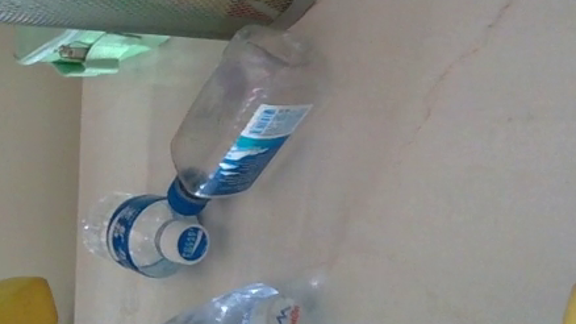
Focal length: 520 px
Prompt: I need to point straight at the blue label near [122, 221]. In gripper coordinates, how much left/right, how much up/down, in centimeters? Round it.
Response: Left by 14 centimeters / down by 18 centimeters

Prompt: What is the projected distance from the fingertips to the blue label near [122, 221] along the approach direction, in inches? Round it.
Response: 10 inches

